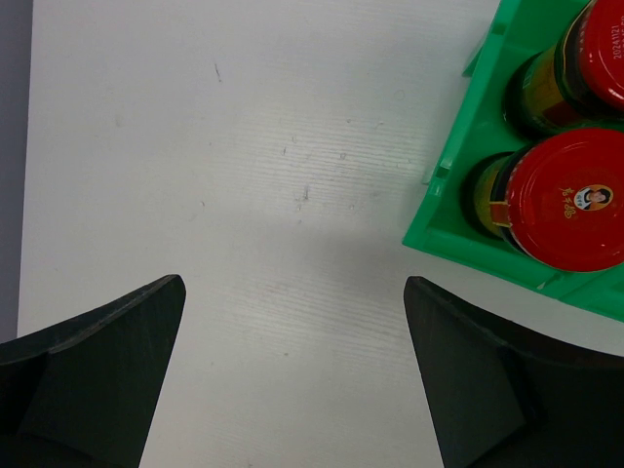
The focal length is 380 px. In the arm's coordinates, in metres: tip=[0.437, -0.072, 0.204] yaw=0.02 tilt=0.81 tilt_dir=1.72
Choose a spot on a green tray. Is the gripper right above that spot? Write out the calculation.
Green tray: pixel (527, 26)
Going straight down, the gripper lands at: (330, 242)
Offset right in the picture ≈ 0.135 m
Offset up in the picture ≈ 0.151 m
Picture right, in the arm's axes = (cos(yaw), sin(yaw)) = (cos(0.02), sin(0.02)) = (1.000, 0.020)
Picture up, in the arm's axes = (-sin(yaw), cos(yaw)) = (-0.020, 1.000)
Move = offset right × picture right + offset up × picture up = 0.135 × (1.000, 0.020) + 0.151 × (-0.020, 1.000) = (0.132, 0.154) m
Target = tip + move = (0.437, -0.072) + (0.132, 0.154) = (0.569, 0.082) m
Distance to move = √(0.132² + 0.154²) = 0.203 m
Lined up (within 0.02 m)? 0.203 ≥ 0.02, so no
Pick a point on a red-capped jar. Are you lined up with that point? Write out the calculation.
Red-capped jar: pixel (556, 197)
Going straight down, the gripper lands at: (330, 242)
Offset right in the picture ≈ 0.115 m
Offset up in the picture ≈ 0.035 m
Picture right, in the arm's axes = (cos(yaw), sin(yaw)) = (cos(0.02), sin(0.02)) = (1.000, 0.020)
Picture up, in the arm's axes = (-sin(yaw), cos(yaw)) = (-0.020, 1.000)
Move = offset right × picture right + offset up × picture up = 0.115 × (1.000, 0.020) + 0.035 × (-0.020, 1.000) = (0.114, 0.037) m
Target = tip + move = (0.437, -0.072) + (0.114, 0.037) = (0.551, -0.035) m
Distance to move = √(0.114² + 0.037²) = 0.120 m
Lined up (within 0.02 m)? 0.120 ≥ 0.02, so no
